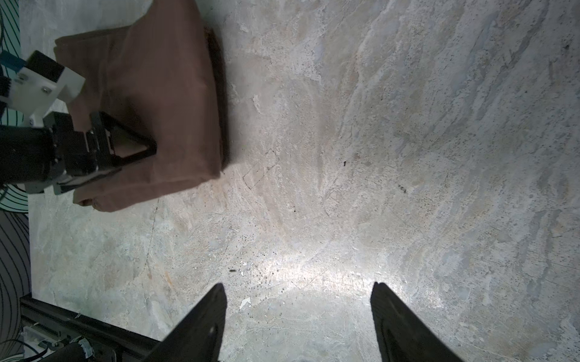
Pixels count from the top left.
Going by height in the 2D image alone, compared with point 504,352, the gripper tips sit higher.
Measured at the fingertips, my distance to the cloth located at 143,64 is 34.7 cm.
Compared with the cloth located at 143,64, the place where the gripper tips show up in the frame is lower.
